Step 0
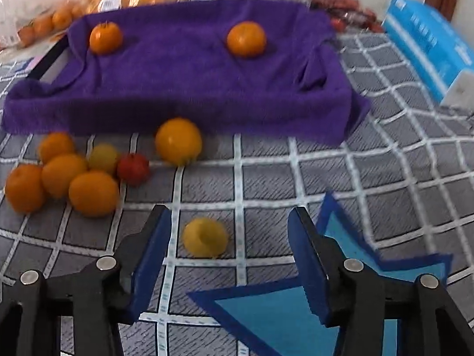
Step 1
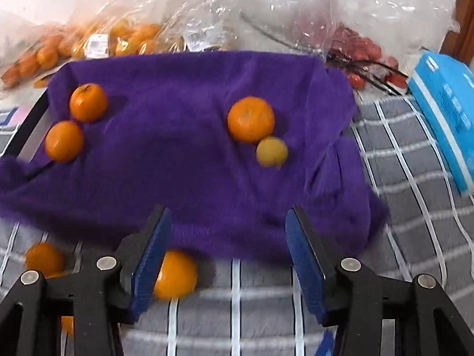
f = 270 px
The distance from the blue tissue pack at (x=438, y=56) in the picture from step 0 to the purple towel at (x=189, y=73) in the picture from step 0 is 27 centimetres.
